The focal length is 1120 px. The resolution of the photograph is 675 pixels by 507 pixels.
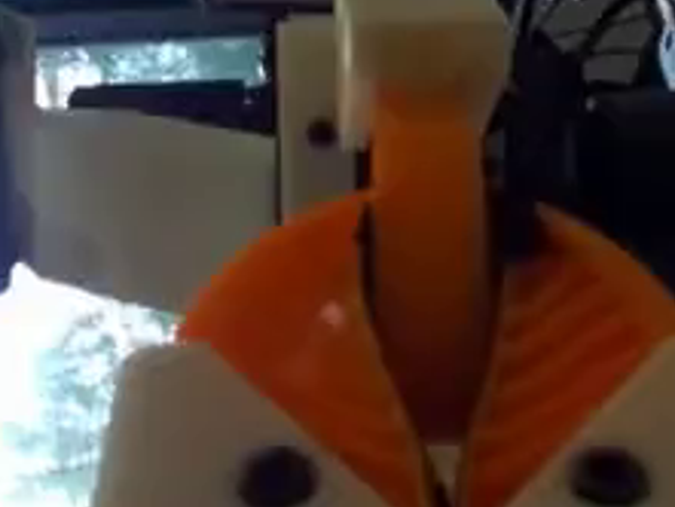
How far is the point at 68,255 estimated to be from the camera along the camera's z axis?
1.143 ft

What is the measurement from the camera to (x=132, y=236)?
335mm

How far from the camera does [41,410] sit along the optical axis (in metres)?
3.417

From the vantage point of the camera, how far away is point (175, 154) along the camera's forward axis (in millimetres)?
322
